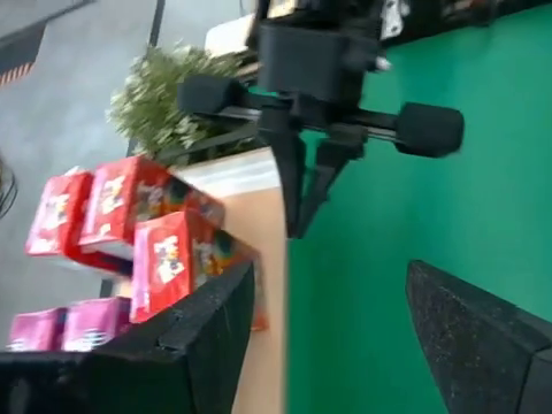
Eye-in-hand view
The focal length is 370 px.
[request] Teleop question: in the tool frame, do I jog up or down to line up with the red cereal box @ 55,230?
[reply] Down
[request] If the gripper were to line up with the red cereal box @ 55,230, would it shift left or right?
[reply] Left
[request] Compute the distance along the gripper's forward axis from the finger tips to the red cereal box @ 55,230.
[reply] 169 millimetres
